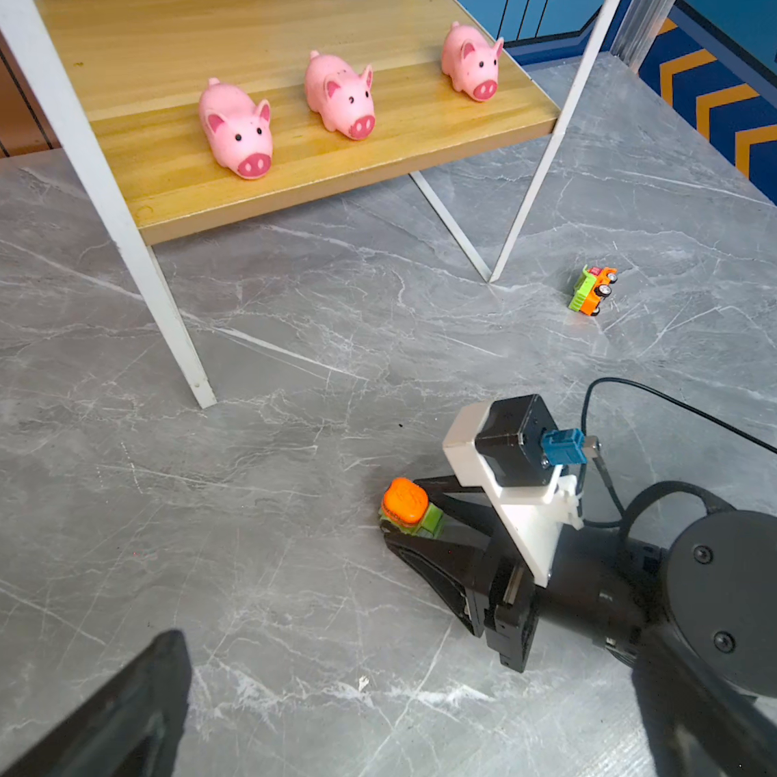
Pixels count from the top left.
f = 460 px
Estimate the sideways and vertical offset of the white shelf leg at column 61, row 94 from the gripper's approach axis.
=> 12.2 cm left; 10.3 cm up
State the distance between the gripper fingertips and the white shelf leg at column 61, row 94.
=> 20.5 cm
